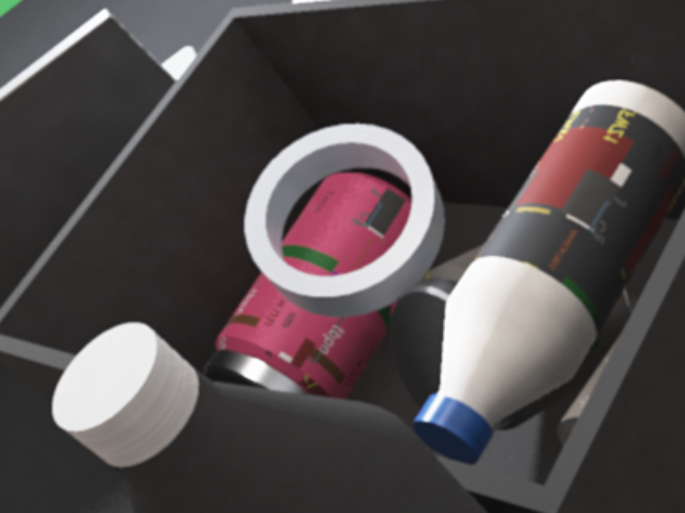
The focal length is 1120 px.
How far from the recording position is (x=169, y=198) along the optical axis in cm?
67.9

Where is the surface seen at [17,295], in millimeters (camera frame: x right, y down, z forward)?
(-176, 22, 618)

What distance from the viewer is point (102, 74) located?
0.79 m

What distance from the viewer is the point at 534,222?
18.25 inches

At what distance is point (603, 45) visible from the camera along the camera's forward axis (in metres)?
0.54

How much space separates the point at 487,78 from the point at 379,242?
0.373 ft

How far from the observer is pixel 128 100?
0.82m

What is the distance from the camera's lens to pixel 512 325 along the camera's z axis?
44.0cm

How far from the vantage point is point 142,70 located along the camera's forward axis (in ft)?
2.64

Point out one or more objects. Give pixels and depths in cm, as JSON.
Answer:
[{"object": "jar", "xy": [301, 339], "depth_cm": 62.5}, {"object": "bottle", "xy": [557, 262], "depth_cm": 45.0}]

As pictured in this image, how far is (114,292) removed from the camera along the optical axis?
25.91 inches

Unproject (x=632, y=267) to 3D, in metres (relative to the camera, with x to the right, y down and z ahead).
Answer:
(0.125, 0.005, 0.474)

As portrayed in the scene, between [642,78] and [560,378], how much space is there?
0.576 ft
